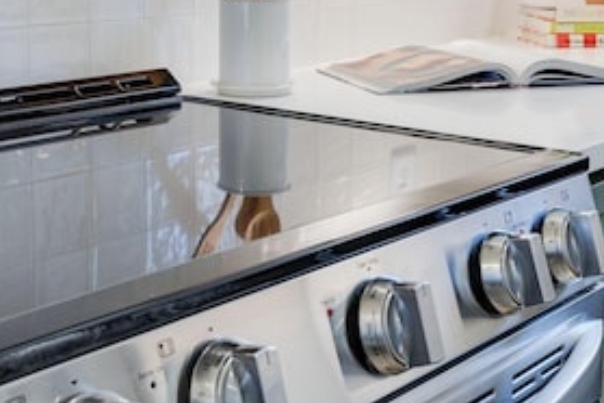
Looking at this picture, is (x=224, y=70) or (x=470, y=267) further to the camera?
(x=224, y=70)

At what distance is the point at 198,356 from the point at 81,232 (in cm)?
22

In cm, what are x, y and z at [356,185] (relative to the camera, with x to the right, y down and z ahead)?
(5, -1, 110)

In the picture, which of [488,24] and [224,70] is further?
[488,24]

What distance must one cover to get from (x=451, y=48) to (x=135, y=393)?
1561mm

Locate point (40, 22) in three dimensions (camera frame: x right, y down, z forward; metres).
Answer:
(-0.32, -0.22, 1.46)

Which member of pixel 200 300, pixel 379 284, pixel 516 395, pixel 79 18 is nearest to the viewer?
pixel 200 300

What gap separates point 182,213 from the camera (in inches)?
39.3

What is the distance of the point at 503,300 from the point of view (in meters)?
1.06

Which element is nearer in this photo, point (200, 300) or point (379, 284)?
point (200, 300)

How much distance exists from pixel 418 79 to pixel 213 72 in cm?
29

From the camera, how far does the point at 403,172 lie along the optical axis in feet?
3.82

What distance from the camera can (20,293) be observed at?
2.49ft

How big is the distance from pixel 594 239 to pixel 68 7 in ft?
2.28

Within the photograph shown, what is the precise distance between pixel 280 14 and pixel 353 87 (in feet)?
0.60

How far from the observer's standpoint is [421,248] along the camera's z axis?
0.99 m

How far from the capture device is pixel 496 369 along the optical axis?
1.10 m

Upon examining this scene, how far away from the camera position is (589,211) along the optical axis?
124 cm

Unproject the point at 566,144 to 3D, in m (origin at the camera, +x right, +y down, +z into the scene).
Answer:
(0.27, -0.06, 1.31)

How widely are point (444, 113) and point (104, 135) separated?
1.38 ft

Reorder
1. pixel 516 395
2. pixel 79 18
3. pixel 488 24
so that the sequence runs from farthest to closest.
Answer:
pixel 488 24 → pixel 79 18 → pixel 516 395

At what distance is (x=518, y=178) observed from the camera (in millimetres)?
1149

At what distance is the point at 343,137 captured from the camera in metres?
1.36
